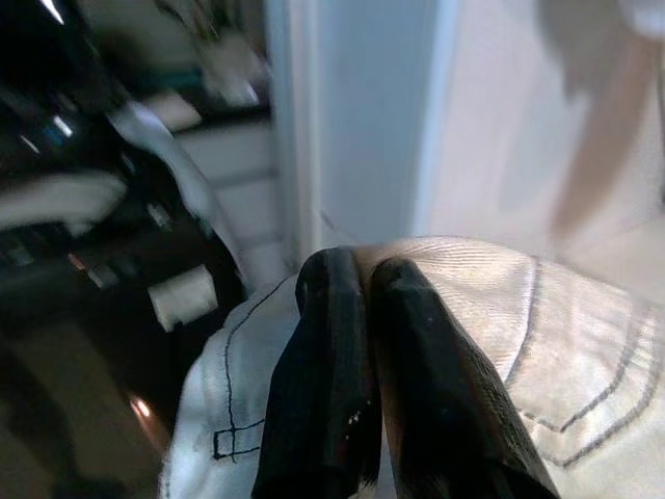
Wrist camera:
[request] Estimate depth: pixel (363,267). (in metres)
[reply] 0.096 m
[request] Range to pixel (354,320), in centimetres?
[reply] 6.9 cm
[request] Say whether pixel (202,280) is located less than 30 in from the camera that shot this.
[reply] yes
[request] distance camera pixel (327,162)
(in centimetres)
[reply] 31.4 cm
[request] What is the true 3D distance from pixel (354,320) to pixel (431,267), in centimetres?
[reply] 4.7 cm
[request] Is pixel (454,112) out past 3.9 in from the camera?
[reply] yes
